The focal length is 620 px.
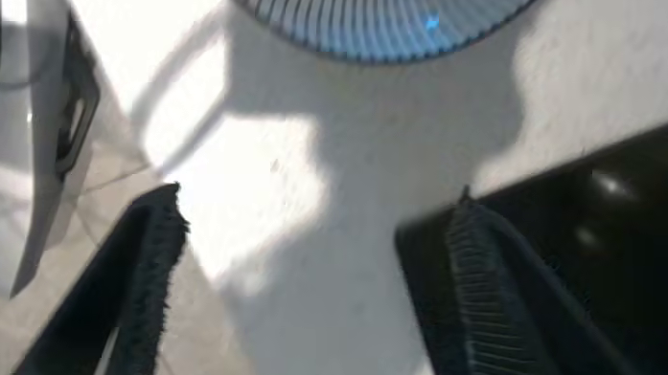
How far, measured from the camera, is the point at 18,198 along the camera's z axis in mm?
860

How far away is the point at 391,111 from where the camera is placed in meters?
0.33

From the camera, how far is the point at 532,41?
0.33 m

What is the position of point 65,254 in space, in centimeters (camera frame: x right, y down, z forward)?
(-52.9, 13.1, 115.5)

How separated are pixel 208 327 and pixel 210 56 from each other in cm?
100.5

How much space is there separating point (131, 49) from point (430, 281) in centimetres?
21.2

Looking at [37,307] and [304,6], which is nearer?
[304,6]

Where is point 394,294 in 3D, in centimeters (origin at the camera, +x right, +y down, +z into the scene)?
(3.5, 6.4, 37.0)

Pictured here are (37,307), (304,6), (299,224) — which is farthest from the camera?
(37,307)

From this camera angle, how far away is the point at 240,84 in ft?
0.99

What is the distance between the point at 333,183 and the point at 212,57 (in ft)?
0.30

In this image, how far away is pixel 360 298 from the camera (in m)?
0.37

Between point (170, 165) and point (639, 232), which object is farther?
point (639, 232)

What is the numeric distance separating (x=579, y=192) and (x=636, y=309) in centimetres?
9.3

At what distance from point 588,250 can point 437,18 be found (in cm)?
17.4

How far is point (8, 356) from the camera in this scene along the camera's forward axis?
1199mm

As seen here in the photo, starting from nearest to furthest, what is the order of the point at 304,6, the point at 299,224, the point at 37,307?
the point at 304,6 < the point at 299,224 < the point at 37,307

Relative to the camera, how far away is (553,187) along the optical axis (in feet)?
1.17

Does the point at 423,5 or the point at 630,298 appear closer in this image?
the point at 423,5

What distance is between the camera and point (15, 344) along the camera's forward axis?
3.913ft

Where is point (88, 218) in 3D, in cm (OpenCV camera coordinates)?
(-47.6, 5.9, 114.8)

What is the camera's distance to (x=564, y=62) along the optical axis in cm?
33.7

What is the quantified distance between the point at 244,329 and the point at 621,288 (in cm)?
22.7
